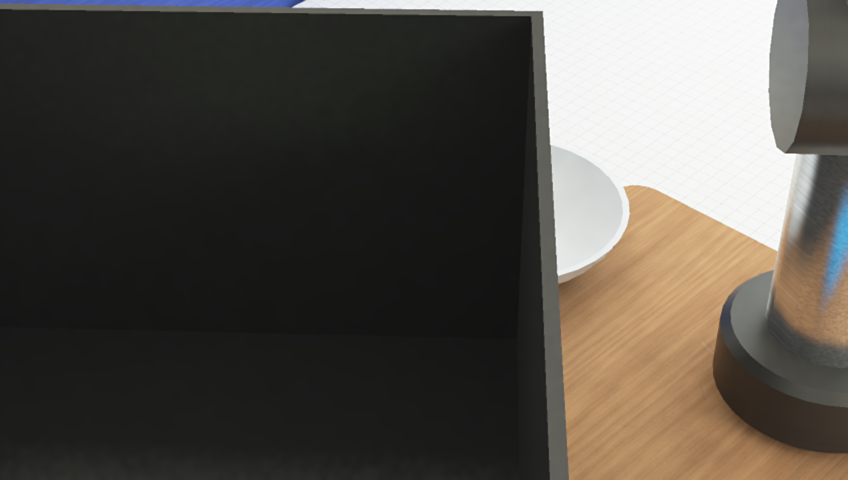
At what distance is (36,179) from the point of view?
58.5 centimetres

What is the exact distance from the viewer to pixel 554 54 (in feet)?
2.760

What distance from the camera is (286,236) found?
1.960 feet

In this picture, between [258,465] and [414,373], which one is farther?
[414,373]

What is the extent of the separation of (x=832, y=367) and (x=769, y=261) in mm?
120

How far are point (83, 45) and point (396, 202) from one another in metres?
0.144

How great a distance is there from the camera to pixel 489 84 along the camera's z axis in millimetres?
546

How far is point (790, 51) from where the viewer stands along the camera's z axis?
0.503 metres

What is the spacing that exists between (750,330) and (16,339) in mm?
332

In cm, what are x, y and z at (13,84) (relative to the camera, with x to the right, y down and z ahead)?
(-16.8, -6.4, 55.6)

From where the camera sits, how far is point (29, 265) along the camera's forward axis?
24.18 inches

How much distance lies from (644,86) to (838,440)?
305 mm

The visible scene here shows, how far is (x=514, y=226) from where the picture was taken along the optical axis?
0.589 meters

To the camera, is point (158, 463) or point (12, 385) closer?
point (158, 463)

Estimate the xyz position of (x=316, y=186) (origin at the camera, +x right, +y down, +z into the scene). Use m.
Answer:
(-0.046, -0.023, 0.580)

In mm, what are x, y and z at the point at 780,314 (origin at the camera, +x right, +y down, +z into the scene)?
(149, 31, 570)

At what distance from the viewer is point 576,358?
0.622 metres

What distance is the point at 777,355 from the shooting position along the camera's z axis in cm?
57.1

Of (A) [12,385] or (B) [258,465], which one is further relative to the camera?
(A) [12,385]

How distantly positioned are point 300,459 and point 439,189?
0.128 meters

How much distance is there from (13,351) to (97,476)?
0.307 feet
